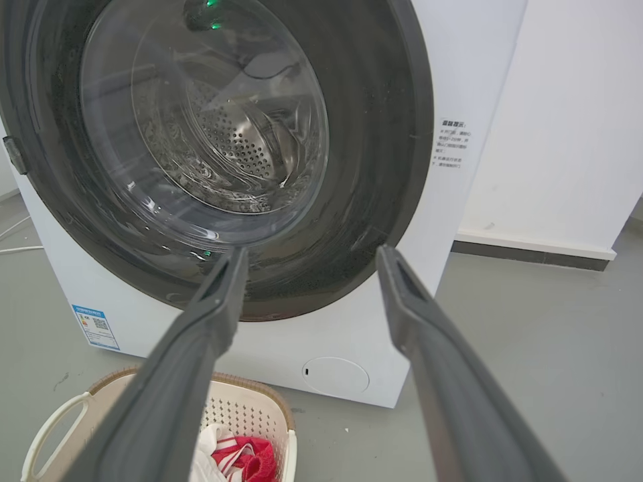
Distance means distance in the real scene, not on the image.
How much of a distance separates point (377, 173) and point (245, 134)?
190 millimetres

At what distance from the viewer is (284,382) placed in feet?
1.978

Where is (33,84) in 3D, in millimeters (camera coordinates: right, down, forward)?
(-325, -177, 345)

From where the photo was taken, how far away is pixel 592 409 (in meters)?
0.642

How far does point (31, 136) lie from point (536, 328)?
103.3 centimetres

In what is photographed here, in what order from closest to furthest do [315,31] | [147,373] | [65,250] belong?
[147,373] → [315,31] → [65,250]

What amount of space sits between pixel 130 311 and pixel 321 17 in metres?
0.543

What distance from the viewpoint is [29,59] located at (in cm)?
33.1

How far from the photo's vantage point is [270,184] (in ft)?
1.440

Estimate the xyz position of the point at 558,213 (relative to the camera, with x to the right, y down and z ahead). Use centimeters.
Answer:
(67.4, -8.0, 95.9)

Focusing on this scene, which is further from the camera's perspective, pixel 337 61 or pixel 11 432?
pixel 11 432

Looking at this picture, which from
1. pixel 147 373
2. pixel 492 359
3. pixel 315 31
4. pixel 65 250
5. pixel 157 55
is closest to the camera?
pixel 147 373

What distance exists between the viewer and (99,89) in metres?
0.372

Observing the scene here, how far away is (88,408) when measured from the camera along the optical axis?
17.29 inches

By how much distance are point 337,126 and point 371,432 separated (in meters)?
0.523

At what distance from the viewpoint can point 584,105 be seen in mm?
800

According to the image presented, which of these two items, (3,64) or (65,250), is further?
(65,250)

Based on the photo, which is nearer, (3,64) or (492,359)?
(3,64)

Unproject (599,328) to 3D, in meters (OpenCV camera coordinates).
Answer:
(0.681, 0.215, 0.825)

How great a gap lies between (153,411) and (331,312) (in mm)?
431

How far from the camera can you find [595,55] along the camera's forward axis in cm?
74.1

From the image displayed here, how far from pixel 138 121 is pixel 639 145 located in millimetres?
1116

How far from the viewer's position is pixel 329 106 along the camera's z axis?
314 millimetres
